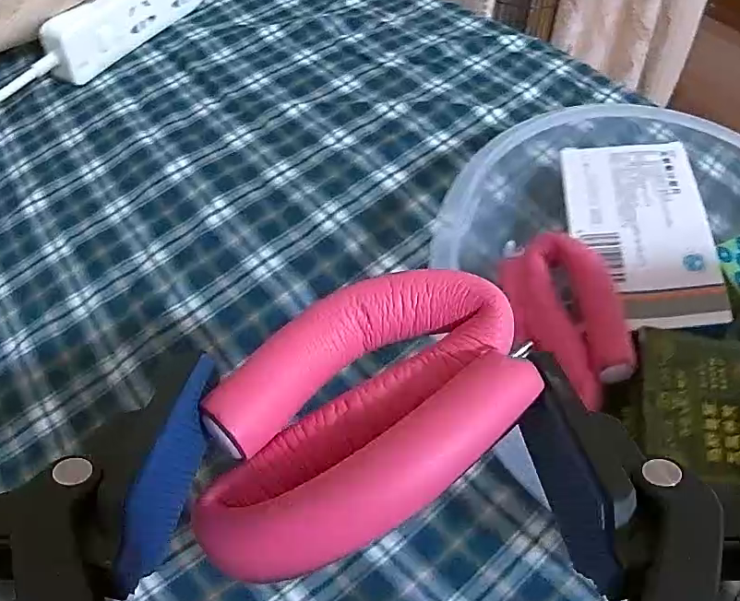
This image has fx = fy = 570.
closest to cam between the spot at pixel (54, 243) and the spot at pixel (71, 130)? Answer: The spot at pixel (54, 243).
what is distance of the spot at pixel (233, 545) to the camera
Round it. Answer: 8 cm.
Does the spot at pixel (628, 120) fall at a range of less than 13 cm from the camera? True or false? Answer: False.
